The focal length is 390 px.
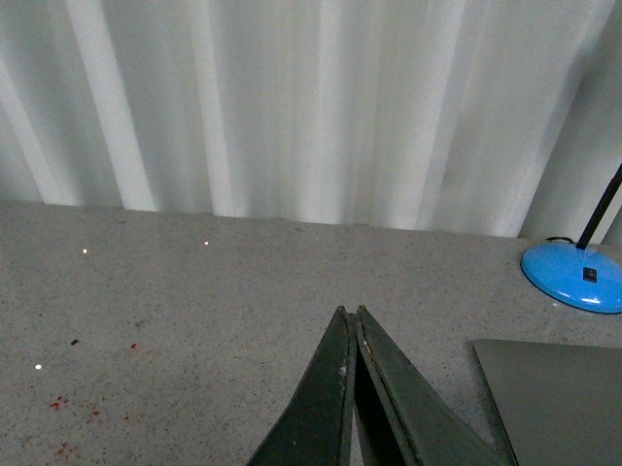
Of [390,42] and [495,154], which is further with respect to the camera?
[495,154]

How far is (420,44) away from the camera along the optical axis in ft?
1.548

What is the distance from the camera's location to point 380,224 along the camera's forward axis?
62.7 centimetres

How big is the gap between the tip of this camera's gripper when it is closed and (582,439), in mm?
346

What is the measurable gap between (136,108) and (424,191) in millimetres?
433

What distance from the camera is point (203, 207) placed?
64.2cm

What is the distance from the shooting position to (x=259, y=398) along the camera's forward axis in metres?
0.348

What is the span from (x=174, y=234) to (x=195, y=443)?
0.333m

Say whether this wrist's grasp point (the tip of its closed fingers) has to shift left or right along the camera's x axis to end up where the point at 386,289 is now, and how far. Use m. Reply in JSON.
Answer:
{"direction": "right", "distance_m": 0.086}

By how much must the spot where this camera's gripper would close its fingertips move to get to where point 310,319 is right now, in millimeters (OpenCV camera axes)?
(-9, 70, 334)

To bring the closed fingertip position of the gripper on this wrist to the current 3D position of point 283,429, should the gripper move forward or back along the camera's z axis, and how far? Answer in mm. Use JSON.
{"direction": "back", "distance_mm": 41}

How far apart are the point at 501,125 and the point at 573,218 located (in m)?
0.195

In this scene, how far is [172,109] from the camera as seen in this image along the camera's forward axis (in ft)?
1.834

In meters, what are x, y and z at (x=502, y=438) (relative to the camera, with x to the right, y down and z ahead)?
(0.164, 0.170, 0.327)

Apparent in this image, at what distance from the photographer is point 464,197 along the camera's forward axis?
23.87 inches

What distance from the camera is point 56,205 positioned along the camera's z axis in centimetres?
63.6

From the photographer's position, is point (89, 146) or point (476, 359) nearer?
point (476, 359)

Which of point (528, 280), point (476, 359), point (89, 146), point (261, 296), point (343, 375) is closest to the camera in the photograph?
point (343, 375)

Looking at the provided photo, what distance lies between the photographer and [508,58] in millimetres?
479

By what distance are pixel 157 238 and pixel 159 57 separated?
24.9 cm

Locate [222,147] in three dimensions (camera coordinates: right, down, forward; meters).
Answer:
(-0.128, -0.133, 0.561)

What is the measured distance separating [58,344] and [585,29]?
2.219ft

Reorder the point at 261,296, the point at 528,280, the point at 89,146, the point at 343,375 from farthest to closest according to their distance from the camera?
the point at 89,146 > the point at 528,280 > the point at 261,296 > the point at 343,375

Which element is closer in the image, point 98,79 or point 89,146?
point 98,79

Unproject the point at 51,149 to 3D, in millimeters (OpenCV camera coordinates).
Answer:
(-399, -139, 593)

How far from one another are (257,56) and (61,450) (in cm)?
47.1

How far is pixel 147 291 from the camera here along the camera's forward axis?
1.524 feet
